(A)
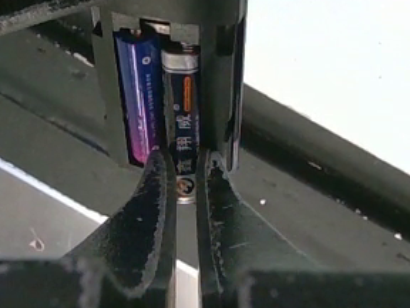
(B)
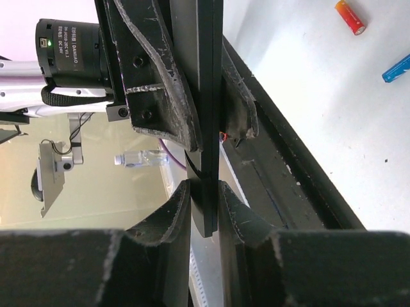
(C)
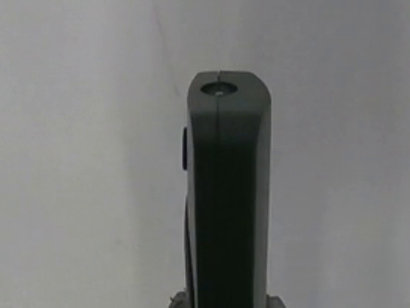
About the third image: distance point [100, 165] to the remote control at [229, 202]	11.7 centimetres
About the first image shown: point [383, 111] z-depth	33.3 centimetres
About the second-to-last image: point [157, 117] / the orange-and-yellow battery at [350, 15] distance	23.0 centimetres
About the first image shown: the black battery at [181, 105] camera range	13.7 centimetres
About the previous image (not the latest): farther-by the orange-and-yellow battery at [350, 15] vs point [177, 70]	14.7 centimetres
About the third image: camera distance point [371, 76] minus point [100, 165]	-4.1 centimetres
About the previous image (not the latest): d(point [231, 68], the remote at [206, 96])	1.6 centimetres
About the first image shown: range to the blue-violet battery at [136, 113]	14.2 centimetres
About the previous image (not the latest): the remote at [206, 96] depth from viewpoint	9.5 centimetres
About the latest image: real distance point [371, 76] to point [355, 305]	6.6 centimetres
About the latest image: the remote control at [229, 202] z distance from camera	9.1 centimetres
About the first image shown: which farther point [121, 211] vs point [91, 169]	Point [91, 169]
